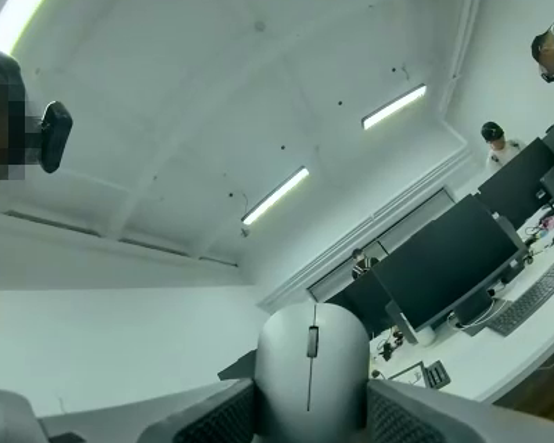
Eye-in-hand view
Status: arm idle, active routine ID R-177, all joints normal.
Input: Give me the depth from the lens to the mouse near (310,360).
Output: Roughly 0.09 m from the viewpoint.
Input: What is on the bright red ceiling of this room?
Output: The ceiling is white rather than red, and it has long strip lights on it.
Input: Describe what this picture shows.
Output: A tilted view of a white office shows a gripper holding a pale computer mouse, with dark monitors and a keyboard on a white desk, people in the background and strip lights on the ceiling.
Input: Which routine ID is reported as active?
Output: The active routine ID is R-177.
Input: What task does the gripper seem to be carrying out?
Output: Holding or moving a computer mouse
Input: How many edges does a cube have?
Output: Twelve edges
